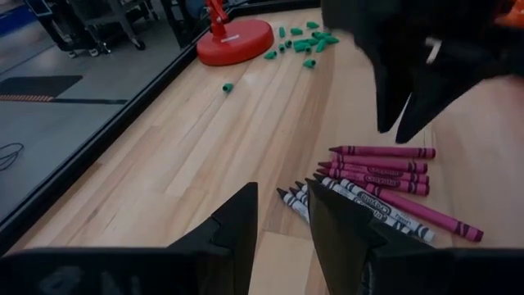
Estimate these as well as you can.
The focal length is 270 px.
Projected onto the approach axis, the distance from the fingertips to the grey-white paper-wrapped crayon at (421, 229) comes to 2.4 in.
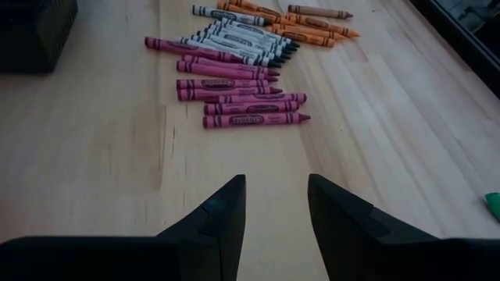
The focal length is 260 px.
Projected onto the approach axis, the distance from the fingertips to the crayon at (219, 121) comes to 3.7 in.
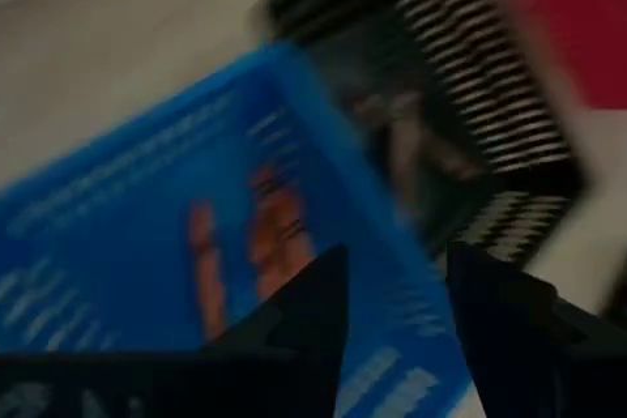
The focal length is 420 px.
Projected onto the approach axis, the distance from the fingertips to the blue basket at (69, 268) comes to 1.7 in.
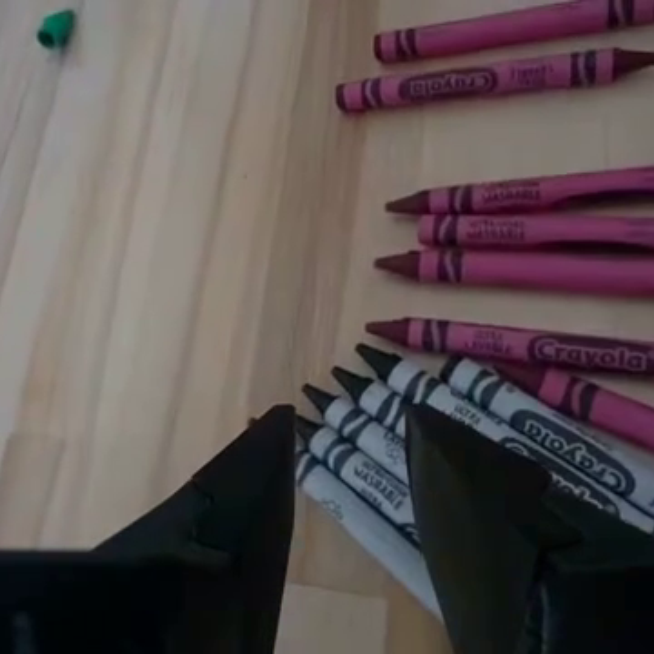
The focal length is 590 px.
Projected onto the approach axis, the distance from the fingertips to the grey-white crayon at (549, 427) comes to 0.9 in.
